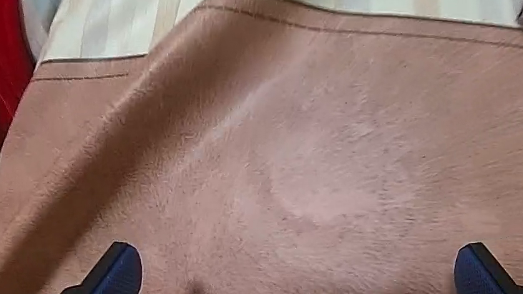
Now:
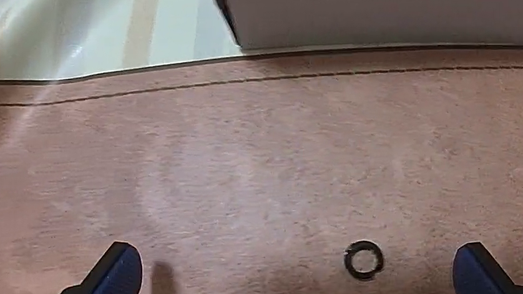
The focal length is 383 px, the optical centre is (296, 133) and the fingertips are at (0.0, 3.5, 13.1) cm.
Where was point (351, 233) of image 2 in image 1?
out of view
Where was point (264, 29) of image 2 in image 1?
out of view
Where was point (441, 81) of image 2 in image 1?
out of view
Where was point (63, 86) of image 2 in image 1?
[351, 18]
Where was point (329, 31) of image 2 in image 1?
out of view
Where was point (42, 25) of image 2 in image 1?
out of view
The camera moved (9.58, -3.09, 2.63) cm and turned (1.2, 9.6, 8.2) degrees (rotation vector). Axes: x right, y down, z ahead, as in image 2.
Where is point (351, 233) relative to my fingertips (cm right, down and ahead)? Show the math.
In image 1: out of view, so can't triangulate
Estimated depth ≈ 12.6 cm
Right of the camera = (x - centre x) × depth / focal length = (351 - 296) × 12.6 / 383 = 1.8 cm
Down from the camera = (y - centre y) × depth / focal length = (233 - 133) × 12.6 / 383 = 3.3 cm
From the fingertips = (right, down, depth) - fingertips = (1.8, 3.3, 12.6) - (0.0, 3.5, 13.1) = (1.8, -0.2, -0.5) cm
Between the fingers? yes
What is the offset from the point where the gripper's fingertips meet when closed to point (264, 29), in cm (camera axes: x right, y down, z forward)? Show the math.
In image 1: out of view, so can't triangulate
Estimated depth ≈ 13.9 cm
Right of the camera = (x - centre x) × depth / focal length = (264 - 296) × 13.9 / 383 = -1.2 cm
Down from the camera = (y - centre y) × depth / focal length = (29 - 133) × 13.9 / 383 = -3.8 cm
From the fingertips = (right, down, depth) - fingertips = (-1.2, -3.8, 13.9) - (0.0, 3.5, 13.1) = (-1.2, -7.3, 0.8) cm
Between the fingers? no
